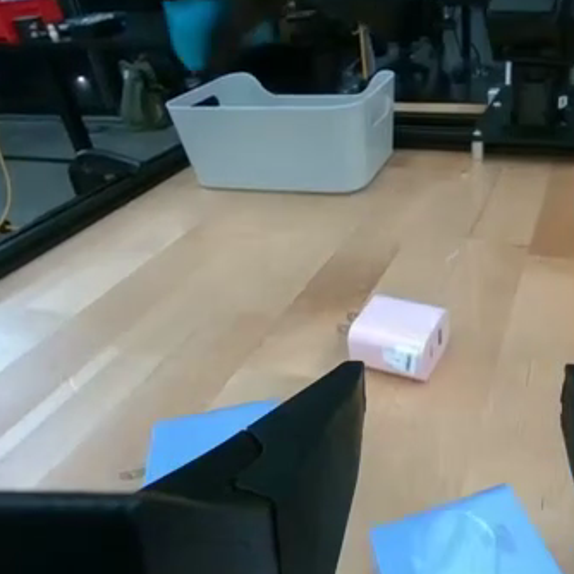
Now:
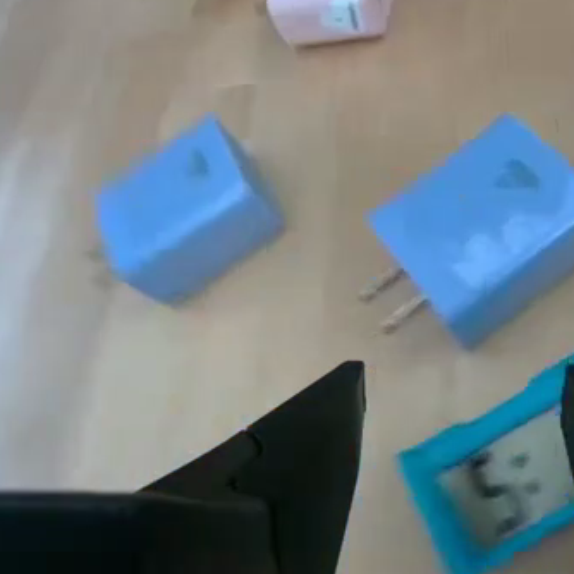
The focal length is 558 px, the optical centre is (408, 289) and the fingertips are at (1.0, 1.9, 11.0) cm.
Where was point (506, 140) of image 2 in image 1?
[498, 505]
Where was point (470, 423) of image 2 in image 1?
out of view
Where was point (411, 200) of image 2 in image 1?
[408, 525]
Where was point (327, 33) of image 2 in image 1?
[384, 365]
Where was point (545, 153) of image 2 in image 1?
[527, 530]
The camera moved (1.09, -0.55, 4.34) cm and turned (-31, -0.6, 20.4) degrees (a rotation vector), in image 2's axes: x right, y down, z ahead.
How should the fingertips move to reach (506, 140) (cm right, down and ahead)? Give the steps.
Same point in image 1: (498, 505)
Lens distortion: small, but there's too little parallax to triangulate reliably
Estimated depth ~ 16.3 cm
Right of the camera = (x - centre x) * depth / focal length = (506 - 408) * 16.3 / 558 = 2.9 cm
Down from the camera = (y - centre y) * depth / focal length = (140 - 289) * 16.3 / 558 = -4.4 cm
From the fingertips = (right, down, depth) - fingertips = (2.9, -4.4, 16.3) - (1.0, 1.9, 11.0) = (1.9, -6.3, 5.3) cm
Between the fingers? no
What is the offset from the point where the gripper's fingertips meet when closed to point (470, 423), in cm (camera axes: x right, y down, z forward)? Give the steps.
Same point in image 1: out of view, so can't triangulate
Estimated depth ~ 14.9 cm
Right of the camera = (x - centre x) * depth / focal length = (470 - 408) * 14.9 / 558 = 1.7 cm
Down from the camera = (y - centre y) * depth / focal length = (423 - 289) * 14.9 / 558 = 3.6 cm
From the fingertips = (right, down, depth) - fingertips = (1.7, 3.6, 14.9) - (1.0, 1.9, 11.0) = (0.7, 1.7, 3.9) cm
Between the fingers? no
